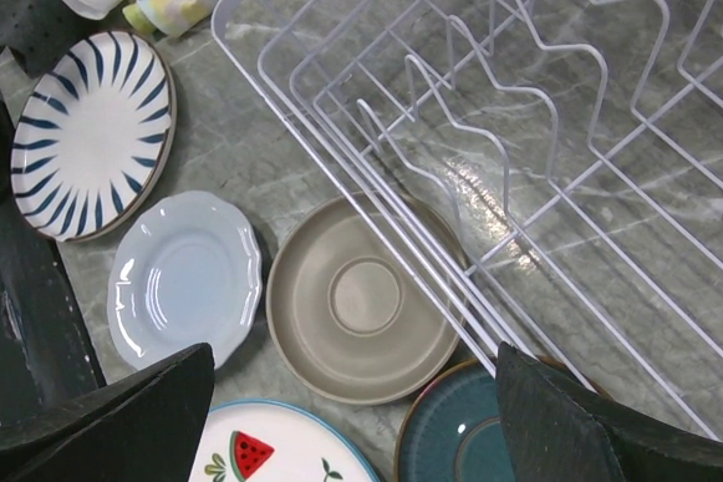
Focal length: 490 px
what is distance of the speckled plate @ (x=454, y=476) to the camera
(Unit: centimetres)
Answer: 29.4 cm
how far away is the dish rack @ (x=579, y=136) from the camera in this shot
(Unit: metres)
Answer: 0.304 m
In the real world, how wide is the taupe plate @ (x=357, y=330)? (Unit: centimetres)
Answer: 13.6 cm
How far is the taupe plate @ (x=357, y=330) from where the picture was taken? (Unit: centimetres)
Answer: 33.3 cm
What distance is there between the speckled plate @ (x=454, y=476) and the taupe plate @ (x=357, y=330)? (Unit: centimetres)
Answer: 11.1 cm
